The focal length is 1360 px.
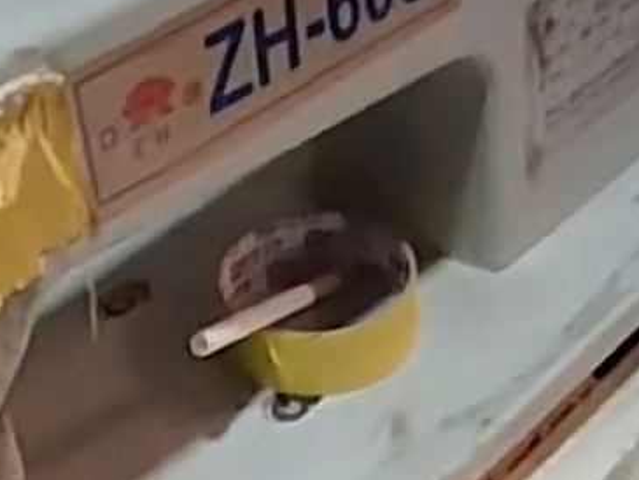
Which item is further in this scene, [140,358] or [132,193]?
[140,358]

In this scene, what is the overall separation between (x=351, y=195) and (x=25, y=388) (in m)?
0.157

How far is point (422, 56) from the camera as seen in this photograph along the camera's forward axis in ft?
1.585

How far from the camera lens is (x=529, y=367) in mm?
534

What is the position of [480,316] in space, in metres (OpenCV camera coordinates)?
(0.066, 0.031, 0.560)

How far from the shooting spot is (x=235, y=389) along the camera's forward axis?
1.759 feet

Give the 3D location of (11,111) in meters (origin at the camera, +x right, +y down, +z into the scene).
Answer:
(-0.079, -0.033, 0.353)

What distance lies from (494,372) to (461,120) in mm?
100

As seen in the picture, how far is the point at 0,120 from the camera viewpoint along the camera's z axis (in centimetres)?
35.2

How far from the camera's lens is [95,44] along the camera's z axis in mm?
371

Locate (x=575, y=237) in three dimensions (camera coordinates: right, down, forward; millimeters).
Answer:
(111, -1, 596)

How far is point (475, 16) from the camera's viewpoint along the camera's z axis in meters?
0.504

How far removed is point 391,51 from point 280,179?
0.192 metres

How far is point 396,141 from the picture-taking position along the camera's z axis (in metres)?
0.562

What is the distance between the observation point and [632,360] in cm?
61.3

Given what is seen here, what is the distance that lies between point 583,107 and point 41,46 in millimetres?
294

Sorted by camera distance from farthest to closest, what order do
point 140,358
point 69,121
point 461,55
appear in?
point 140,358, point 461,55, point 69,121

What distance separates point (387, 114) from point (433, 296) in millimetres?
78

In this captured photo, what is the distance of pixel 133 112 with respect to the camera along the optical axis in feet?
1.295

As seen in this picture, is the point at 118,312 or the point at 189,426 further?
the point at 118,312

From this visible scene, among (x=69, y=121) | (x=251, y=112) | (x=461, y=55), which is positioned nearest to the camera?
(x=69, y=121)

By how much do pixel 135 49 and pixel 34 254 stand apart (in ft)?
0.213
